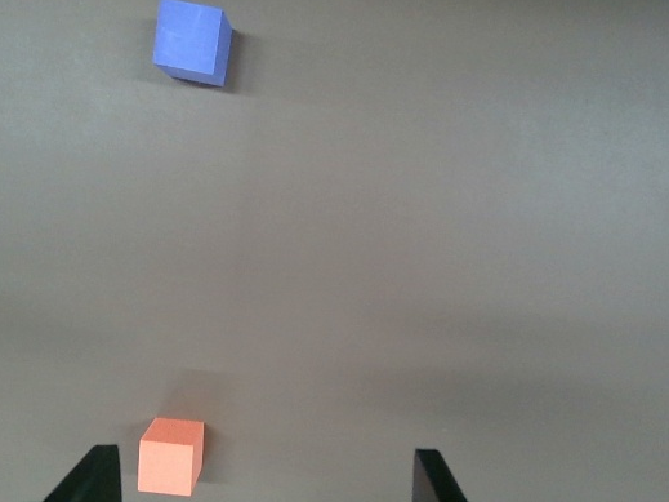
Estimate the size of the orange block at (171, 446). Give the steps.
Real span ≈ 8.1 cm
Endpoints: (168, 493), (173, 419)
Span in pixels = √((173 - 168)² + (493 - 419)²) = 74 px
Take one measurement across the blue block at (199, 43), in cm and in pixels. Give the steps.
Real span ≈ 7.0 cm
Endpoints: (156, 36), (229, 48)
Span in pixels = √((229 - 156)² + (48 - 36)²) = 74 px
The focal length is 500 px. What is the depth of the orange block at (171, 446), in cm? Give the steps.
Depth = focal length · real span / span in pixels = 500 · 8.1 / 74 = 54.7 cm
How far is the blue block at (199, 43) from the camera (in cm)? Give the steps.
Depth = focal length · real span / span in pixels = 500 · 7.0 / 74 = 47.3 cm
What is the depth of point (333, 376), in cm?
59.6
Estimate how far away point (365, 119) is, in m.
0.541
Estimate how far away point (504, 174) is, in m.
0.551
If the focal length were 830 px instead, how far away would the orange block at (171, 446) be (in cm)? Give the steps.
Depth = focal length · real span / span in pixels = 830 · 8.1 / 74 = 90.9 cm
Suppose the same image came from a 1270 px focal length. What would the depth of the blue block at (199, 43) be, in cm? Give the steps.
Depth = focal length · real span / span in pixels = 1270 · 7.0 / 74 = 120.1 cm
